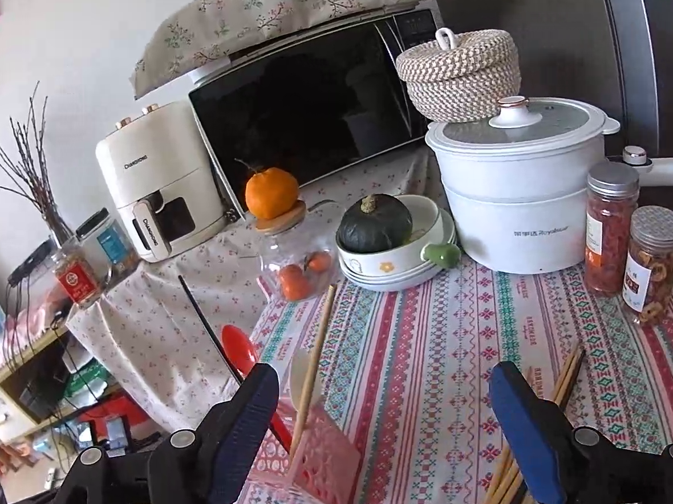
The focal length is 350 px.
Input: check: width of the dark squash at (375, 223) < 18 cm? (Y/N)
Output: Y
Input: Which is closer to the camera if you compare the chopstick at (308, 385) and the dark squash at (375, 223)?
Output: chopstick
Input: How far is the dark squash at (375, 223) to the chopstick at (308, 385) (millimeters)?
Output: 267
